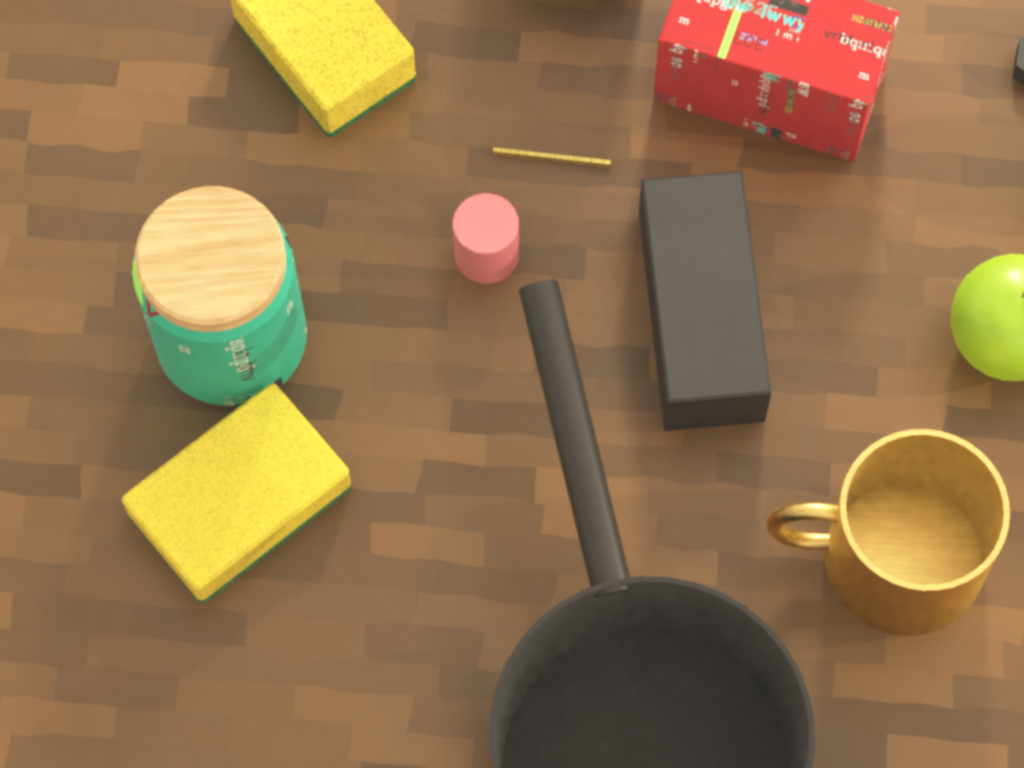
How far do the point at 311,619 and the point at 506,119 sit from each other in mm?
328

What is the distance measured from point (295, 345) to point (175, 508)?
0.380 feet

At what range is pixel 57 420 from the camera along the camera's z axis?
1.71m

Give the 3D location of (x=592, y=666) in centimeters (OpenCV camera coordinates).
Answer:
(4.5, 15.7, 164.9)

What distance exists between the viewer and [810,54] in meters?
1.70

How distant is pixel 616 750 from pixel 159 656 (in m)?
0.26

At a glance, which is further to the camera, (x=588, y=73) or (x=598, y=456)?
(x=588, y=73)

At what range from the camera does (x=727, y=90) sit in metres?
1.73

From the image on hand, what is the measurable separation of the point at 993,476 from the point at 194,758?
0.46m

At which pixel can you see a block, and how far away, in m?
(704, 301), 1.674 m

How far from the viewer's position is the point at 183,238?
1607mm

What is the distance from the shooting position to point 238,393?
1.69 meters

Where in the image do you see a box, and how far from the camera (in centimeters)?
(778, 66), 169.2 centimeters

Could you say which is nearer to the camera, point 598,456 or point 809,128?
point 598,456

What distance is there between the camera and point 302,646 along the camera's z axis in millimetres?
1658

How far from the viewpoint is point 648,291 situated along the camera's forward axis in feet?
5.65

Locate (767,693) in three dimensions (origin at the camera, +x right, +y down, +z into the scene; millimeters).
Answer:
(141, 171, 1635)

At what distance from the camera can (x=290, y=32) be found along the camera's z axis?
1745 mm
